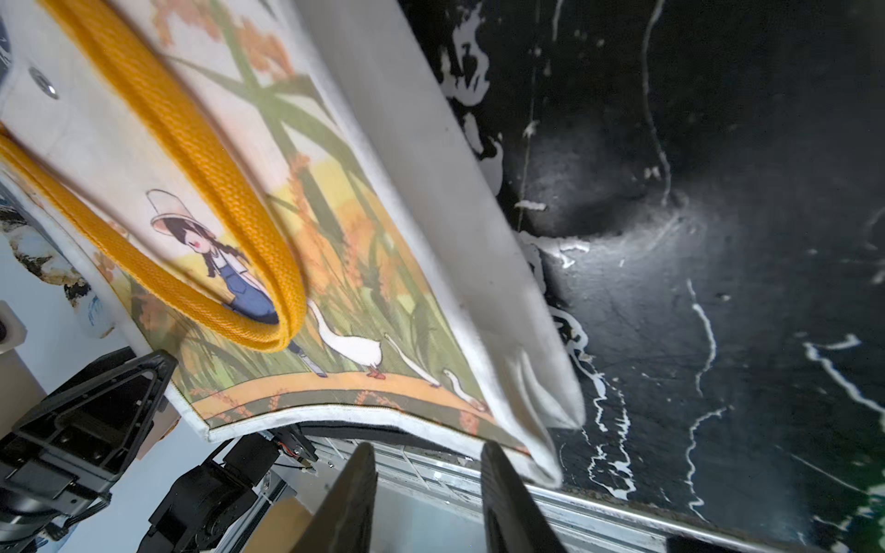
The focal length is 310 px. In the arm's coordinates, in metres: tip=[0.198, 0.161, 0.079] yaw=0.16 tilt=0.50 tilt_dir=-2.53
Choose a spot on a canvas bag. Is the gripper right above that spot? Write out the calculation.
Canvas bag: pixel (459, 388)
Going straight down, the gripper lands at: (473, 363)
Offset right in the picture ≈ -0.006 m
Offset up in the picture ≈ -0.026 m
Picture right, in the arm's axes = (cos(yaw), sin(yaw)) = (cos(0.16), sin(0.16)) = (0.987, 0.159)
Picture up, in the arm's axes = (-sin(yaw), cos(yaw)) = (-0.159, 0.987)
Move = offset right × picture right + offset up × picture up = -0.006 × (0.987, 0.159) + (-0.026) × (-0.159, 0.987) = (-0.002, -0.027) m
Target = tip + move = (0.198, 0.161) + (-0.002, -0.027) = (0.196, 0.134) m
Length of the move = √((-0.002)² + (-0.027)²) = 0.027 m
Lined up (within 0.02 m)? 0.027 ≥ 0.02, so no
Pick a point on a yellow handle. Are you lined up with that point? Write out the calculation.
Yellow handle: pixel (109, 43)
Going straight down, the gripper lands at: (473, 363)
Offset right in the picture ≈ -0.112 m
Offset up in the picture ≈ 0.093 m
Picture right, in the arm's axes = (cos(yaw), sin(yaw)) = (cos(0.16), sin(0.16)) = (0.987, 0.159)
Picture up, in the arm's axes = (-sin(yaw), cos(yaw)) = (-0.159, 0.987)
Move = offset right × picture right + offset up × picture up = -0.112 × (0.987, 0.159) + 0.093 × (-0.159, 0.987) = (-0.125, 0.074) m
Target = tip + move = (0.198, 0.161) + (-0.125, 0.074) = (0.073, 0.235) m
Length of the move = √((-0.125)² + 0.074²) = 0.145 m
Lined up (within 0.02 m)? 0.145 ≥ 0.02, so no
